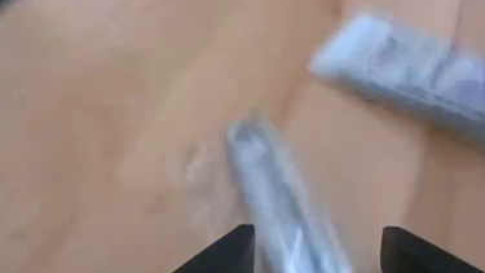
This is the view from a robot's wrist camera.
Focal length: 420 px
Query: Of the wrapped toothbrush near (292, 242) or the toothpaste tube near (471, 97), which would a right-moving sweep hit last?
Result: the toothpaste tube
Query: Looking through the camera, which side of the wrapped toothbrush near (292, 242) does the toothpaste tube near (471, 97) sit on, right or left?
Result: right
